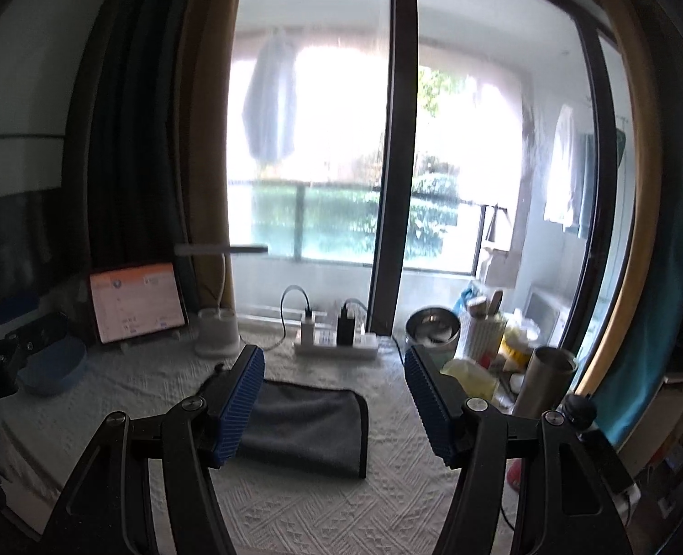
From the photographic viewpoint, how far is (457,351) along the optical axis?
1.996 ft

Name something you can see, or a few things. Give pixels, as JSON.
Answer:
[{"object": "blue dish", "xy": [55, 368]}]

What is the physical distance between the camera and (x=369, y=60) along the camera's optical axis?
0.606 metres

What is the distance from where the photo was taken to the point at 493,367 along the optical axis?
0.560 meters

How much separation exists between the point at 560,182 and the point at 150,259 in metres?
1.321

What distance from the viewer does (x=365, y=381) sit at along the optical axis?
21.13 inches

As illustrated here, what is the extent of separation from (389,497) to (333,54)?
0.961 m

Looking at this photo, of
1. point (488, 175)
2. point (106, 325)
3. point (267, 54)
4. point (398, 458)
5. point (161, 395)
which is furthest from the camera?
point (488, 175)

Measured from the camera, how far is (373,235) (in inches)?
30.53

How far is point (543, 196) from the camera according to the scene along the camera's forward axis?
0.741 m

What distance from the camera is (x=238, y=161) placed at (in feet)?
2.236

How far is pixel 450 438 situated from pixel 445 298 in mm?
824

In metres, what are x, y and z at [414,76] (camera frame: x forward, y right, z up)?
(0.586, 0.196, 0.529)

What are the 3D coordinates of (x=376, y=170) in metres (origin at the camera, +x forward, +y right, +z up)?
(0.715, 0.095, 0.287)

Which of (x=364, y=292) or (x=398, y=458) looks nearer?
(x=398, y=458)

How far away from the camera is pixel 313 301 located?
831mm

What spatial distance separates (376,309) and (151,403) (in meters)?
0.609
